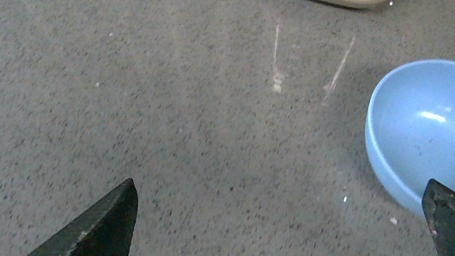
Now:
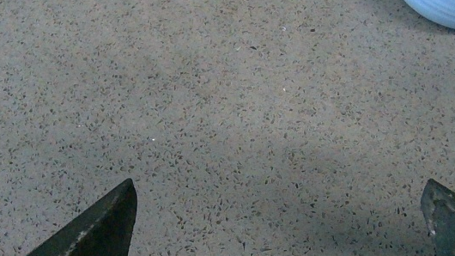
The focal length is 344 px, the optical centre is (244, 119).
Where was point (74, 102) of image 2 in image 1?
[217, 235]
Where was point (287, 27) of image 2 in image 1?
hidden
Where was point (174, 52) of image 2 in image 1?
[317, 205]
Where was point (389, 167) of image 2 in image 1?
out of view
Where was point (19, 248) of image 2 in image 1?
out of view
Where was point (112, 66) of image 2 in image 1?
[257, 204]
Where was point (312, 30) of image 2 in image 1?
out of view
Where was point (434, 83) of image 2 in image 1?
out of view
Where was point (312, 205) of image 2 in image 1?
out of view
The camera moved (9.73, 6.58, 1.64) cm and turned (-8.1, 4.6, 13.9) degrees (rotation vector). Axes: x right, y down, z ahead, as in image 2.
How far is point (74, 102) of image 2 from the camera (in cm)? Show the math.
In image 1: (217, 235)
Lens distortion: small
Corrected for the turn = (217, 235) rotated by (8.1, -4.6, -13.9) degrees = (213, 190)
Shift in x = 213 - 74 = 139 px
Pixels from centre = 213 - 244 = -31 px
Depth = (focal length * move right - pixels from centre * move ahead) / shift = (344 * 9.73 - (-31) * 1.64) / 139 = (3347.12 - (-50.84)) / 139 = 3397.96 / 139 = 24.4 cm
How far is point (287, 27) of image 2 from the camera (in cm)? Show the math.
In image 1: hidden, so can't triangulate
Depth ~ 26.5 cm
